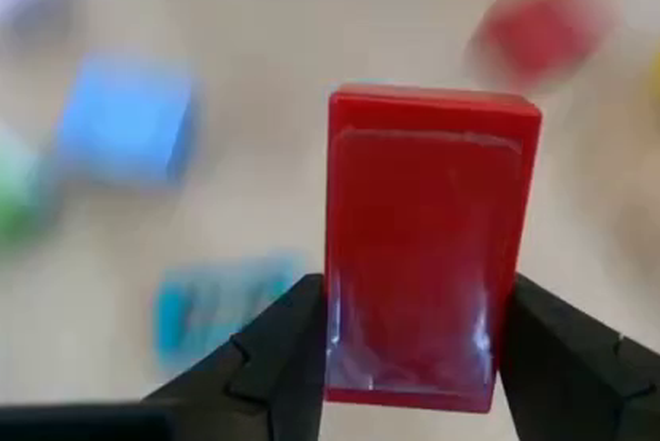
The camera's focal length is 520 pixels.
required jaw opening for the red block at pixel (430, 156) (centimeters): 3
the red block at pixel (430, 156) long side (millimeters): 58
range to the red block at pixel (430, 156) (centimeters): 8
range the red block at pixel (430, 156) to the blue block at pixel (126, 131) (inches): 8
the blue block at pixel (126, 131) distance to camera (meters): 0.24
